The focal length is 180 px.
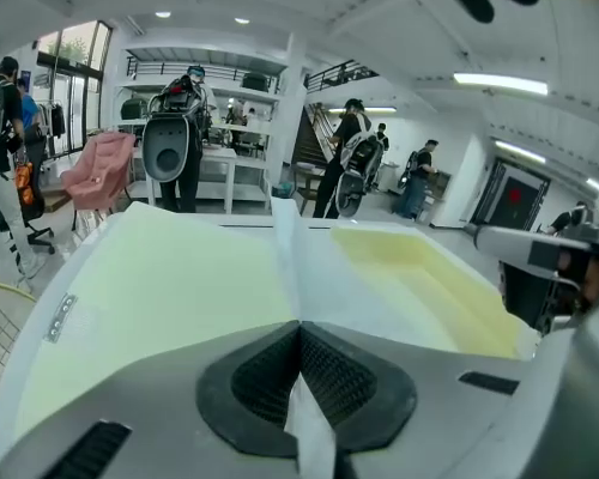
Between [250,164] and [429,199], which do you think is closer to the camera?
[250,164]

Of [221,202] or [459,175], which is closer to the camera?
[221,202]

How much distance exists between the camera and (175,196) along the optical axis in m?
1.303

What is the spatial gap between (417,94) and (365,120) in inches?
109.03

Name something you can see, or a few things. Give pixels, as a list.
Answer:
- paper (285,255)

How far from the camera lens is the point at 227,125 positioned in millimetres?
1707

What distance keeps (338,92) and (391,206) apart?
13.244 ft

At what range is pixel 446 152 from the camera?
321.8 cm

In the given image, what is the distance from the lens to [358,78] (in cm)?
399.1

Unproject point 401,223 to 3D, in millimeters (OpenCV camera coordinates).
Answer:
(2128, -329, 3455)

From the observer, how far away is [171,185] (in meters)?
1.231

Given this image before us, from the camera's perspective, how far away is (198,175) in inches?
47.92

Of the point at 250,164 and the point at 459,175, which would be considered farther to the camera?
the point at 459,175

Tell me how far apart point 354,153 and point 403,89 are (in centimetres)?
280.8

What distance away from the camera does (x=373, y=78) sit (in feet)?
10.926

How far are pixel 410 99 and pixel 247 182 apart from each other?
4669mm

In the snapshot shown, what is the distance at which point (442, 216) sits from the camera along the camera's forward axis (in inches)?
141.58

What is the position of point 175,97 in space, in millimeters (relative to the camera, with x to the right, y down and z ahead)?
(-837, -961, 873)
